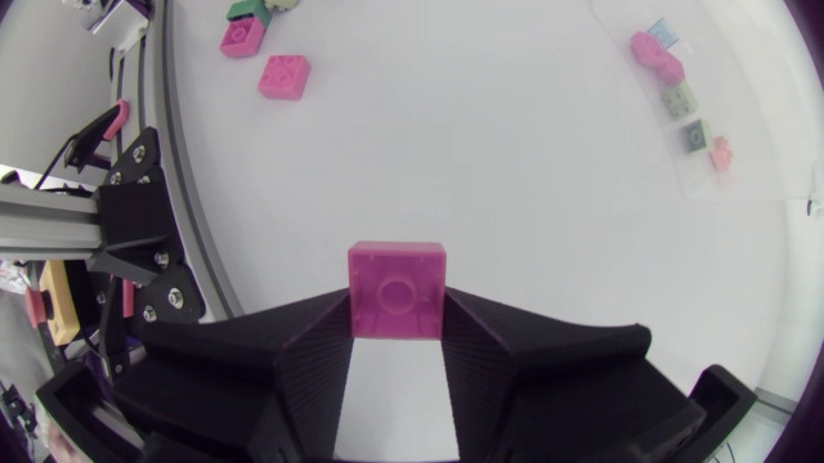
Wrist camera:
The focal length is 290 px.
Width of the held pink brick seen at (395, 286) greater than 5 cm?
nope
Give me the depth of the held pink brick seen at (395, 286). (in cm)
about 9.2 cm
